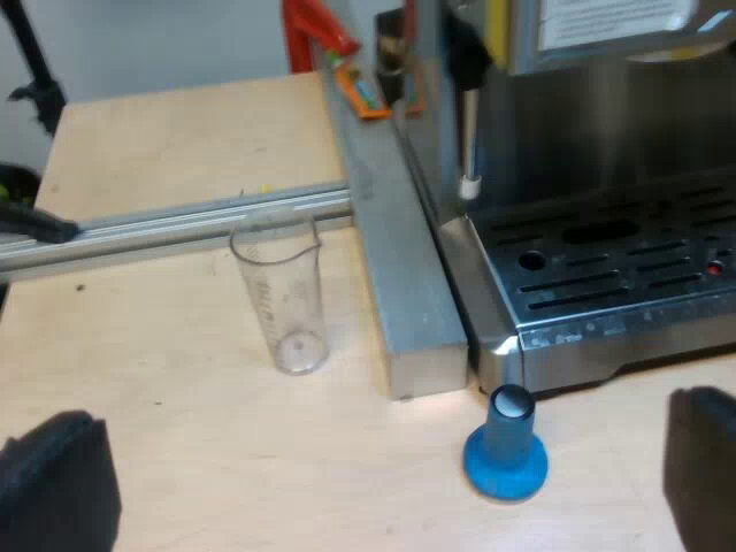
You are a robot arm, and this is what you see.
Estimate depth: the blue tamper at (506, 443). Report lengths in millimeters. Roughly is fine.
381 millimeters

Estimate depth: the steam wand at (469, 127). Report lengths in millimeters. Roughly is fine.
449 millimeters

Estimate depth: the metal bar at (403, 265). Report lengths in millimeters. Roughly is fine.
481 millimeters

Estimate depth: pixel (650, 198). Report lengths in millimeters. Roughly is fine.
506 millimeters

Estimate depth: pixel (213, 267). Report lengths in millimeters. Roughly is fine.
566 millimeters

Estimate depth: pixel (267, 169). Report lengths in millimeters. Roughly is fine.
655 millimeters

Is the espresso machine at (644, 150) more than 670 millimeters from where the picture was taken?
no

